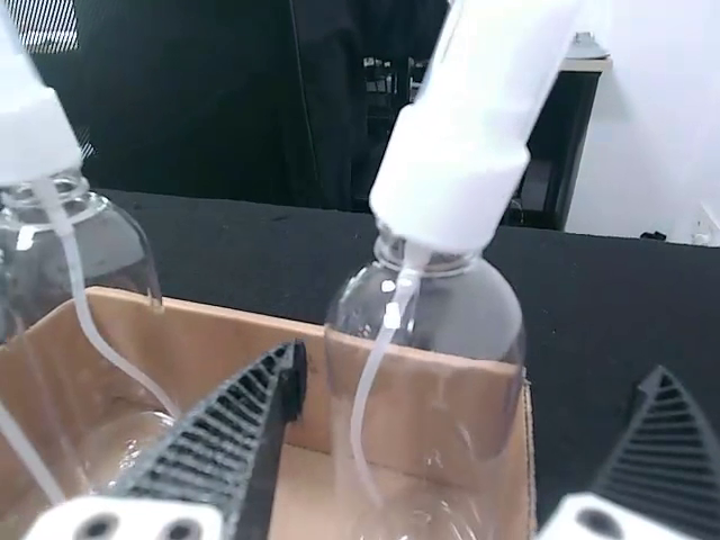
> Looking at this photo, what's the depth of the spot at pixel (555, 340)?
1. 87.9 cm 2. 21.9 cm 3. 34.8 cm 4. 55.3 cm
2
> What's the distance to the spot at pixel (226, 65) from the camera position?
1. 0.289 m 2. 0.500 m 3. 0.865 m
2
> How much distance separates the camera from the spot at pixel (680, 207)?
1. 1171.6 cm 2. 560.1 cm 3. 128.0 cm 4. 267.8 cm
3
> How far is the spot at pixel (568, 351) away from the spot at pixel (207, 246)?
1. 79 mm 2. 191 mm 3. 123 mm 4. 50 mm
2
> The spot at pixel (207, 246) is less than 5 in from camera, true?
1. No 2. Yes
1
